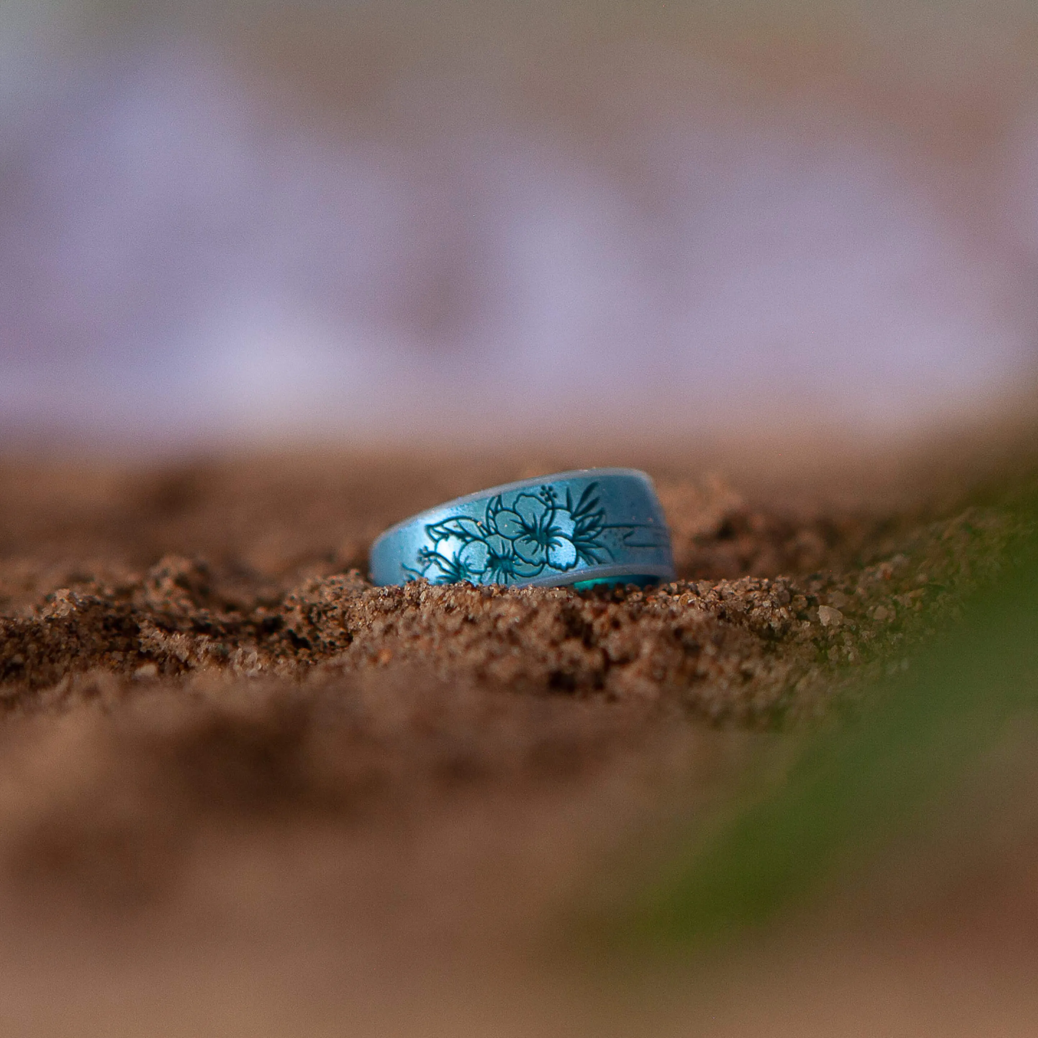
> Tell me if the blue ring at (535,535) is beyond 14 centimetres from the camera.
No
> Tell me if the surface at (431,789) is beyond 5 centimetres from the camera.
Yes
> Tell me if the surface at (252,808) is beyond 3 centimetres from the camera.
Yes
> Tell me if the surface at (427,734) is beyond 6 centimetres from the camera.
Yes
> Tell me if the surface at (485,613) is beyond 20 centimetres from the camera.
No
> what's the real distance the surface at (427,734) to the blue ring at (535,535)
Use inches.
1.1 inches
